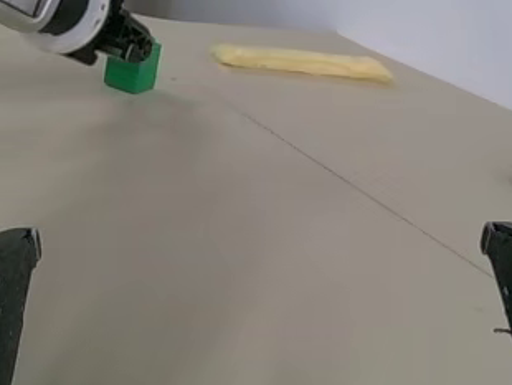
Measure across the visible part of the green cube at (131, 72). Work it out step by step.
Real size: about 4.5 cm
Endpoints: (104, 81), (158, 65)
Apparent size = sqrt((158 - 104)^2 + (81 - 65)^2) = 56 px
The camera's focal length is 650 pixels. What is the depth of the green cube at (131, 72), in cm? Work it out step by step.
Distance from the camera = focal length * real size / apparent size = 650 * 4.5 / 56 = 52.2 cm
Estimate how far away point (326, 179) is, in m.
0.436
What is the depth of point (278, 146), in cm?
47.5
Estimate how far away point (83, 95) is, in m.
0.485
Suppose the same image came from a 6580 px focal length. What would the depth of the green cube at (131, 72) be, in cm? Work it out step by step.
Distance from the camera = focal length * real size / apparent size = 6580 * 4.5 / 56 = 528.8 cm
